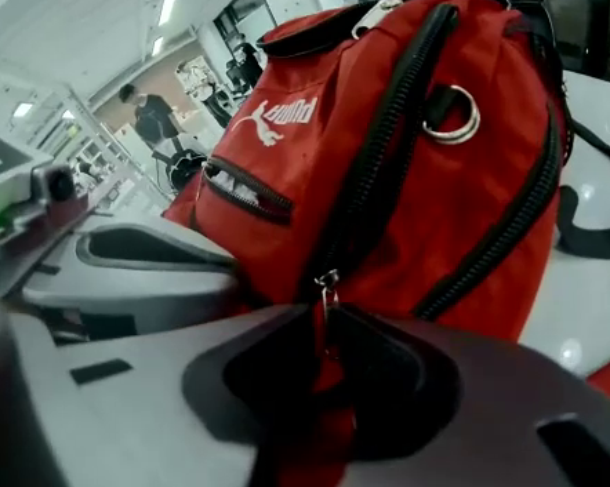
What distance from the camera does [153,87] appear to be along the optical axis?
3606 mm

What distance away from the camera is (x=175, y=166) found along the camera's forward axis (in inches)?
53.97

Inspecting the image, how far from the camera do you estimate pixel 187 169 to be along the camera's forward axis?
4.626 feet

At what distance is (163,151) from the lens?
52.37 inches

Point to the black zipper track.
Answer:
(380, 140)

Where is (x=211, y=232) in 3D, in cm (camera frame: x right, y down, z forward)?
(-8.3, -0.8, 18.0)

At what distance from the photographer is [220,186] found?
177 mm

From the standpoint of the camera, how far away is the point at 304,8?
1653 millimetres

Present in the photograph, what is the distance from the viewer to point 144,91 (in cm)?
352.4

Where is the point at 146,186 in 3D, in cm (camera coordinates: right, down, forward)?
(-152.7, -47.1, 171.1)

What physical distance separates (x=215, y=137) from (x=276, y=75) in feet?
13.298

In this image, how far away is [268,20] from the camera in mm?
2651
